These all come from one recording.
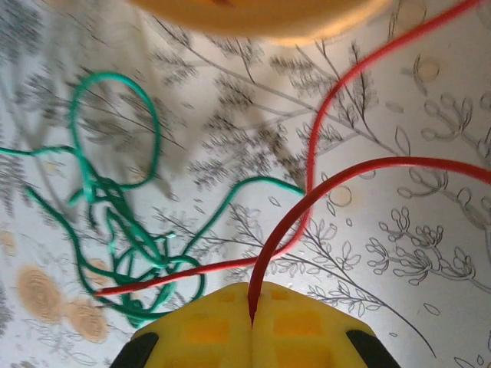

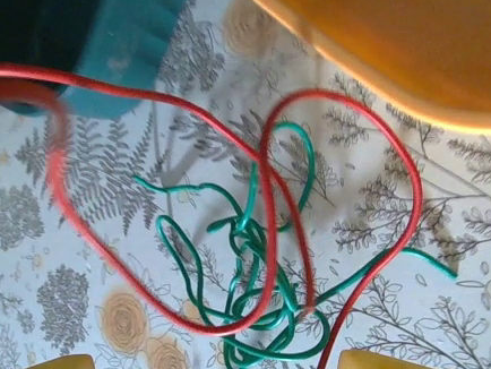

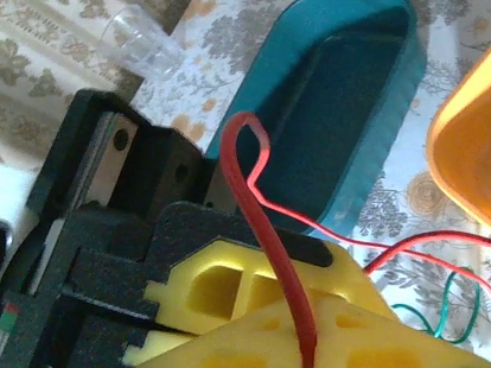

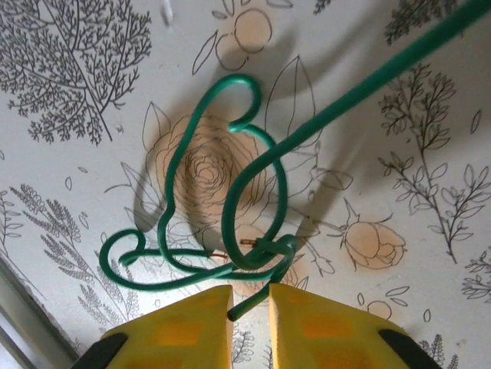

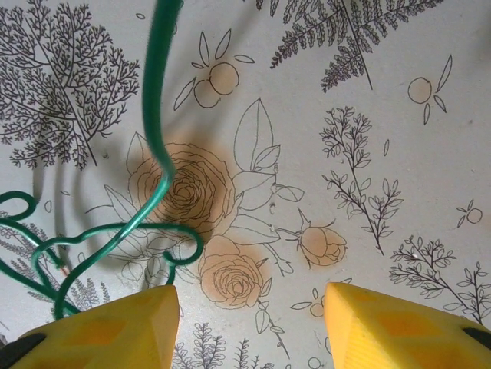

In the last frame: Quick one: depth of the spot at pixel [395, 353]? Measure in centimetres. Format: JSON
{"result_cm": 5.6}
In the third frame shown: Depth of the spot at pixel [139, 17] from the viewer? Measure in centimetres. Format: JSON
{"result_cm": 65.3}
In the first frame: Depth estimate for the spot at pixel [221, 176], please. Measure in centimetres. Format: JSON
{"result_cm": 13.7}
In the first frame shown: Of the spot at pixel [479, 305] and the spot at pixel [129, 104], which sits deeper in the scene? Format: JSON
{"result": "spot at pixel [129, 104]"}
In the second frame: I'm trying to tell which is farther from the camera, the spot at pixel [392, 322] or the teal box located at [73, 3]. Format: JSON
{"result": "teal box located at [73, 3]"}
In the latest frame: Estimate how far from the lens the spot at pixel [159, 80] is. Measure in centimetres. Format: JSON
{"result_cm": 10.4}
